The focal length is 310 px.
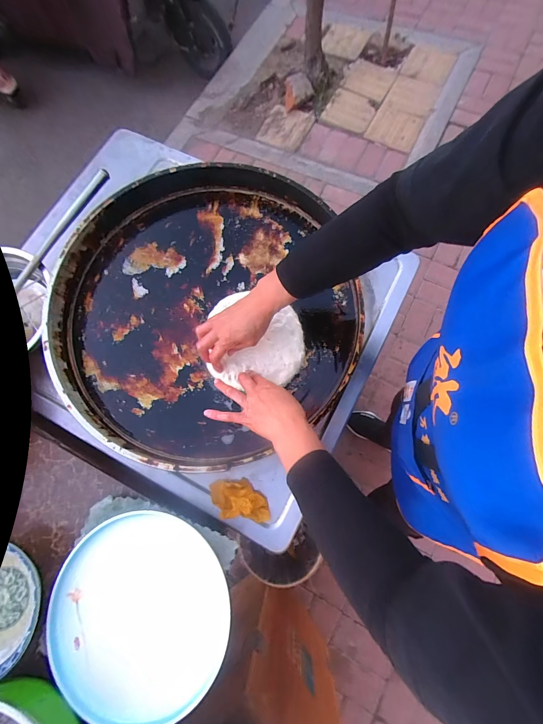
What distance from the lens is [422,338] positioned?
1.324 meters

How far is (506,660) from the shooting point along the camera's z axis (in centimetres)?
15.3

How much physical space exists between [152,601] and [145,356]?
38.7 cm

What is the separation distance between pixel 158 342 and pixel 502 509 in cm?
52.3

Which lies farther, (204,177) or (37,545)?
(204,177)

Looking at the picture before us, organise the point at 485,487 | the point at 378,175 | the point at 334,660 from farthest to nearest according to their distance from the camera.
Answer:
the point at 378,175 → the point at 334,660 → the point at 485,487

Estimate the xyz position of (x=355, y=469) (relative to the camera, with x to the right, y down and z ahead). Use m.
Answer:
(0.325, 0.415, 1.198)

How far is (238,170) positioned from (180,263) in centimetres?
20.6

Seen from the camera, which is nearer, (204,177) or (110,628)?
(110,628)

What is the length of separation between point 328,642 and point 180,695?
0.853m

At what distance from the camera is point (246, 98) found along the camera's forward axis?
192.3 cm

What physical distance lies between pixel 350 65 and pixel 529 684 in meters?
2.756

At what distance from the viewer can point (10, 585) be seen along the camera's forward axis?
47.4 cm

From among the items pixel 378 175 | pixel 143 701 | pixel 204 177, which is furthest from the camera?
pixel 378 175

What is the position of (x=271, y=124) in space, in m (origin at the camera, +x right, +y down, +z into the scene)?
(-0.001, -1.377, 1.787)

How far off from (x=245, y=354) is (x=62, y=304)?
0.340 meters

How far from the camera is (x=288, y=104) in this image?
1.751 metres

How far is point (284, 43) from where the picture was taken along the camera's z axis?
207.8 cm

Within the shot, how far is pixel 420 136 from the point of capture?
1.688 meters

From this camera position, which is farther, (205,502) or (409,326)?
(409,326)

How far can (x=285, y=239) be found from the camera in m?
0.597

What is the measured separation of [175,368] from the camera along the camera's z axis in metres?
0.547

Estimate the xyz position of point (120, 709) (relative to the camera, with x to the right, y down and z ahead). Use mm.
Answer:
(-200, 462, 411)
